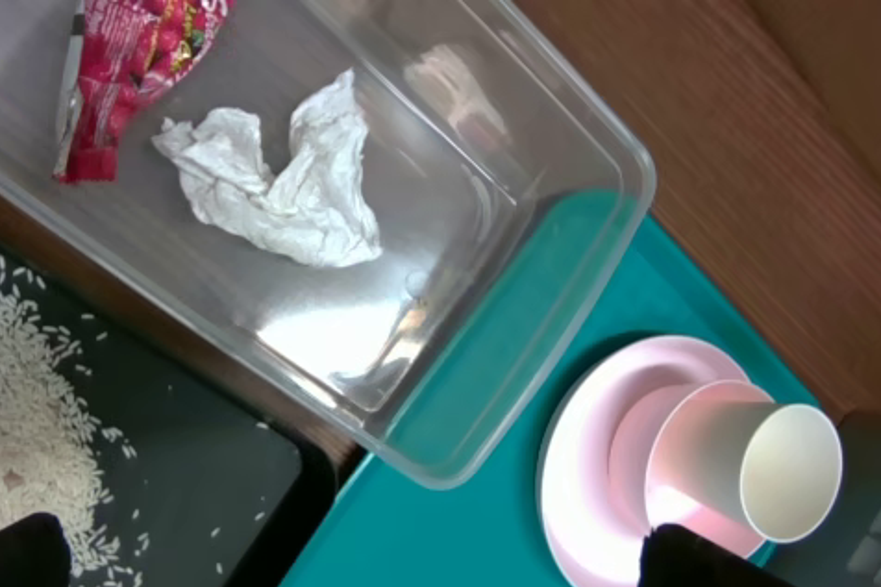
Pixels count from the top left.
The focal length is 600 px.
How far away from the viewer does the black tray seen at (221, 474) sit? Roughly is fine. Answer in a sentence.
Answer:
The black tray lies at roughly 33 centimetres from the camera.
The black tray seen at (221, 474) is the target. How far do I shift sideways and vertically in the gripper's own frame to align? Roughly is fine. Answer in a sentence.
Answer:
Aligning the claw with the black tray seen at (221, 474) in the gripper frame takes 7 centimetres to the left and 14 centimetres down.
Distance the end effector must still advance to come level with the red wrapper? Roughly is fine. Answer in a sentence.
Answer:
Looking down the gripper's axis, the fingertips are behind the red wrapper by 24 centimetres.
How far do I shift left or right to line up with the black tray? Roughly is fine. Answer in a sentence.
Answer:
The off-center distance of the black tray from the gripper centerline is 7 centimetres to the left.
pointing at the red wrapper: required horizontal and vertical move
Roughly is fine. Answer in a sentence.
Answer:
Relative to where the gripper currently aims, the red wrapper lies 10 centimetres to the left and 7 centimetres up.
